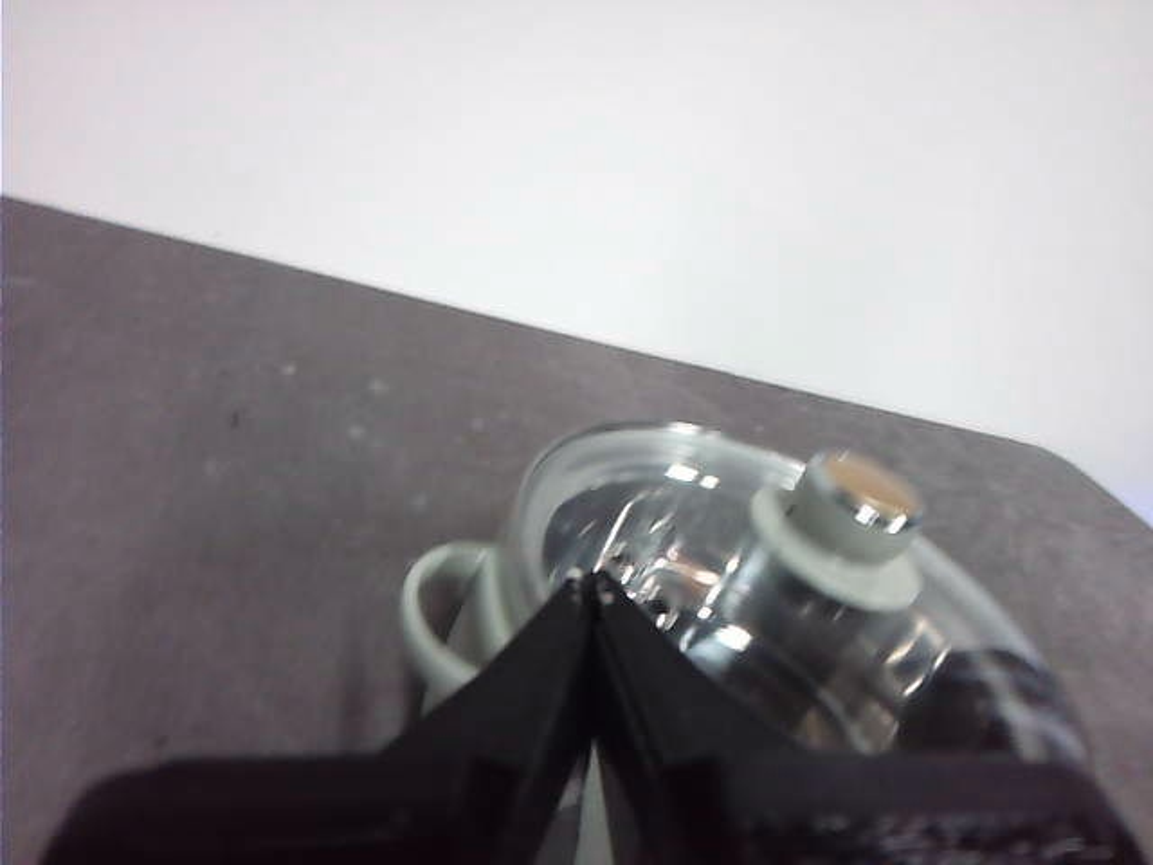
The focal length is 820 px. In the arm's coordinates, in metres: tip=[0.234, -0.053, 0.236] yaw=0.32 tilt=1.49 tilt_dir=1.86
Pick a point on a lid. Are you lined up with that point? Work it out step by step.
Lid: at (793, 597)
Going straight down, the gripper lands: below the picture
Error right in the picture ≈ 0.106 m
Error up in the picture ≈ 0.139 m
Picture right, in the arm's axes = (cos(yaw), sin(yaw)) = (cos(0.32), sin(0.32)) = (0.949, 0.315)
Picture up, in the arm's axes = (-sin(yaw), cos(yaw)) = (-0.315, 0.949)
Move = error right * picture right + error up * picture up = 0.106 * (0.949, 0.315) + 0.139 * (-0.315, 0.949) = (0.057, 0.165) m
Goal = tip + move = (0.234, -0.053) + (0.057, 0.165) = (0.291, 0.112) m
Length of the move = sqrt(0.057^2 + 0.165^2) = 0.175 m
Lined up (within 0.02 m)? 0.175 >= 0.02, so no
